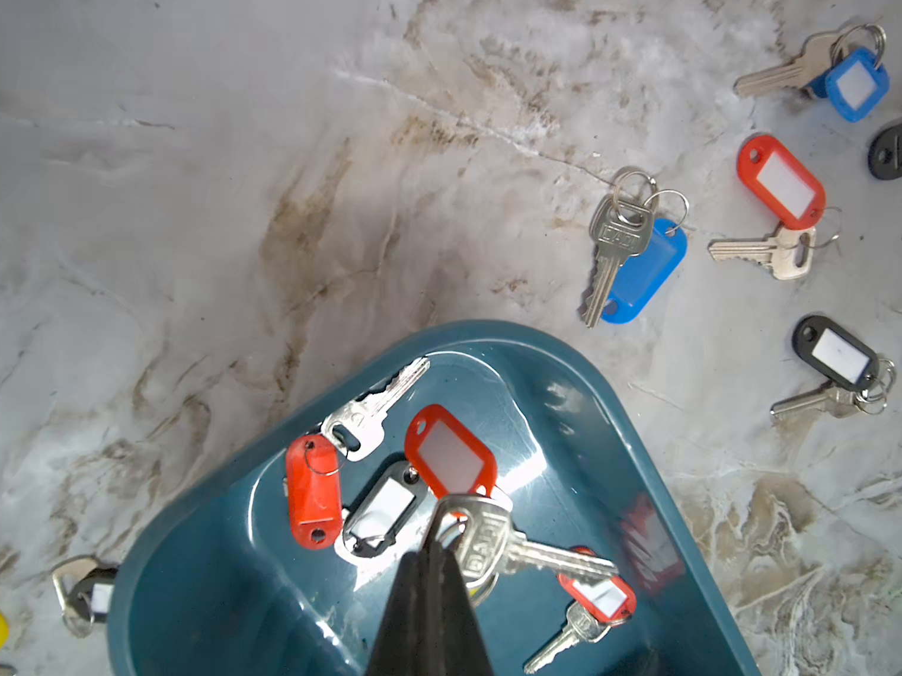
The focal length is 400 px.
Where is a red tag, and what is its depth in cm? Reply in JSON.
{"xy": [771, 172], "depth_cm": 17.3}
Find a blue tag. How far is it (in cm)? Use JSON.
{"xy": [645, 270], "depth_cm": 17.1}
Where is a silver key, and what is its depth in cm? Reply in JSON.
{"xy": [361, 416], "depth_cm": 16.1}
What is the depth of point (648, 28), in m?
0.16
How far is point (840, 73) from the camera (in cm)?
15.9
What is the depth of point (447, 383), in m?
0.17
